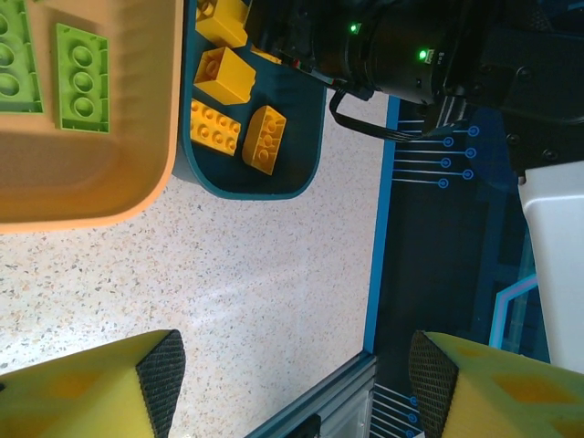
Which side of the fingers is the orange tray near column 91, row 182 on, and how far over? Measured sideways from the fingers, the position of the orange tray near column 91, row 182 is 14.6 cm to the left.
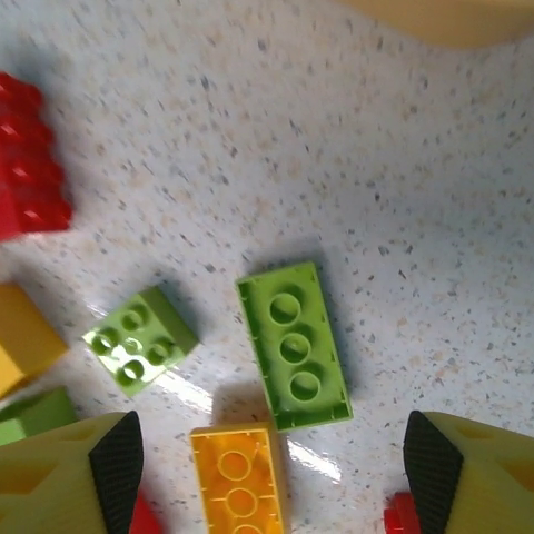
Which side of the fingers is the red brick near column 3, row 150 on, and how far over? Measured sideways from the fingers, the position of the red brick near column 3, row 150 is 9.7 cm to the left.
